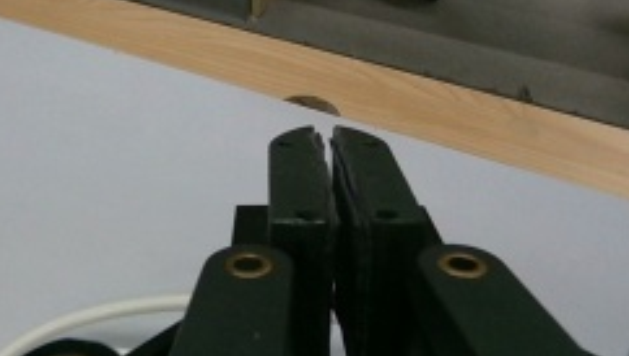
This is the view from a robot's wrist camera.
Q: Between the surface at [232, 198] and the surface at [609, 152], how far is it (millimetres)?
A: 271 mm
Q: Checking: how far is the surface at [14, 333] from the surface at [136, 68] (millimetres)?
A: 209 mm
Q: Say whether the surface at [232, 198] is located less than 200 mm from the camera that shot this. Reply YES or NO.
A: NO
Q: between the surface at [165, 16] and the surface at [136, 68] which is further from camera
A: the surface at [165, 16]
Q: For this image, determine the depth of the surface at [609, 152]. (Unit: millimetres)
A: 412 mm
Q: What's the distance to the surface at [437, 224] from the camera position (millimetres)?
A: 322 mm
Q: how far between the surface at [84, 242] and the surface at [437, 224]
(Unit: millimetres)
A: 192 mm
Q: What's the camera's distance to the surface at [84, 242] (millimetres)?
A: 293 mm
